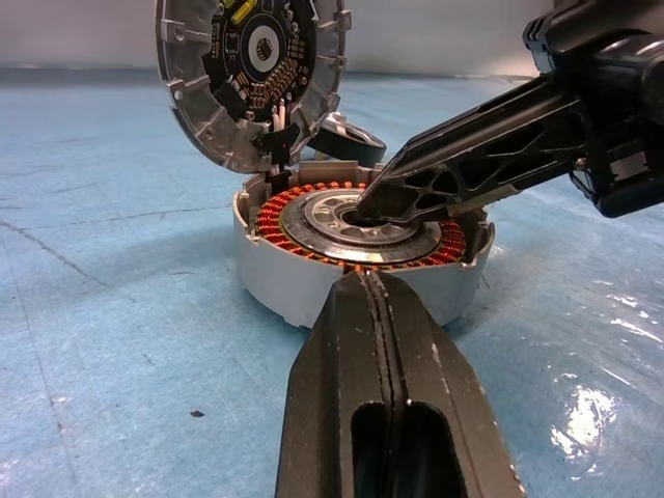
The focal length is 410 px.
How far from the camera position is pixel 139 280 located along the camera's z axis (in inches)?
6.10

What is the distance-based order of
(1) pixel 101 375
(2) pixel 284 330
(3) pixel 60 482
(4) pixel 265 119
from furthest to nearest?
(4) pixel 265 119, (2) pixel 284 330, (1) pixel 101 375, (3) pixel 60 482

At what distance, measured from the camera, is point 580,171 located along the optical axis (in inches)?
4.87

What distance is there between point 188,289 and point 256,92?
82mm

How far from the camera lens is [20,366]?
0.375 ft

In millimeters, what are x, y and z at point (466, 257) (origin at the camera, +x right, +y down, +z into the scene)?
(49, 3, 151)

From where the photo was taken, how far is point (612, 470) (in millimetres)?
106

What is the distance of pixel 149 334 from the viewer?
0.428 feet

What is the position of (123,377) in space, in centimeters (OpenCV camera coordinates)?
(-6.0, 3.6, 11.5)

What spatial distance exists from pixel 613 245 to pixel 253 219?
7.66 inches

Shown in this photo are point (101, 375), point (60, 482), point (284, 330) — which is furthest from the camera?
point (284, 330)

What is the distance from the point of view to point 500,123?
121 mm

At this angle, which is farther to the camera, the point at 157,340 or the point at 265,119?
the point at 265,119

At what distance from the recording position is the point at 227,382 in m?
0.117

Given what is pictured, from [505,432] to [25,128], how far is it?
36.4 cm

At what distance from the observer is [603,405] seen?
0.125 m

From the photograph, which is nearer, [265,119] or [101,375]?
[101,375]

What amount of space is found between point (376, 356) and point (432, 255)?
0.078 m

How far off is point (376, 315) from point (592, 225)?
0.732ft

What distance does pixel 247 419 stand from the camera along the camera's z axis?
107mm

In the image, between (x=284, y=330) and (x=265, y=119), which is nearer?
(x=284, y=330)

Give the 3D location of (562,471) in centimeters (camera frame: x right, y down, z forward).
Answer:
(5.9, 5.8, 10.5)

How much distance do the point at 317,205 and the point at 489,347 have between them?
8.2cm
